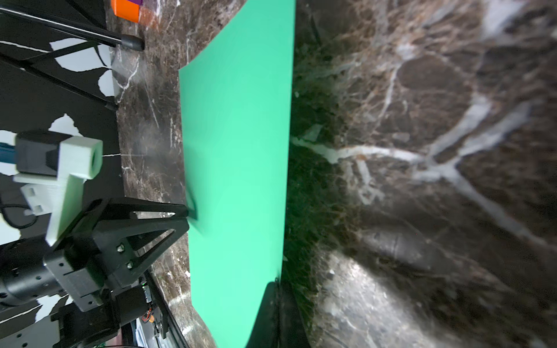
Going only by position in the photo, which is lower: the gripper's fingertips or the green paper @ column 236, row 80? The gripper's fingertips.
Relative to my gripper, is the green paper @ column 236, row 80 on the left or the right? Left.
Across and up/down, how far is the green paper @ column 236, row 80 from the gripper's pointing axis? Left 2.9 centimetres and up 8.4 centimetres.
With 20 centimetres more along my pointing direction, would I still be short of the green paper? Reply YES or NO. NO.
